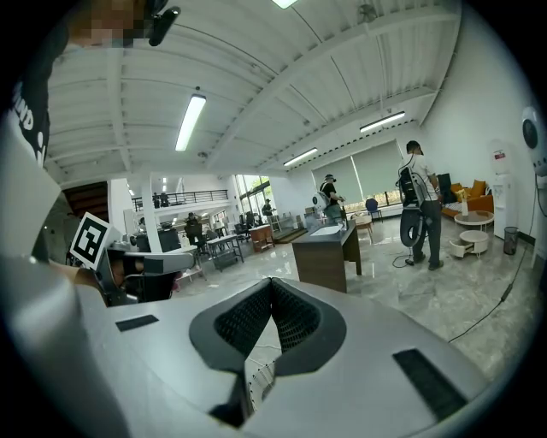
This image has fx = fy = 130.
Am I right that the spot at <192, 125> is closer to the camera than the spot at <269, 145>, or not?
Yes
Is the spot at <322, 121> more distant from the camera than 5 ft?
Yes
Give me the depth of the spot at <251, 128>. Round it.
8 ft
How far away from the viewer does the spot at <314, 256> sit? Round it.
4 ft
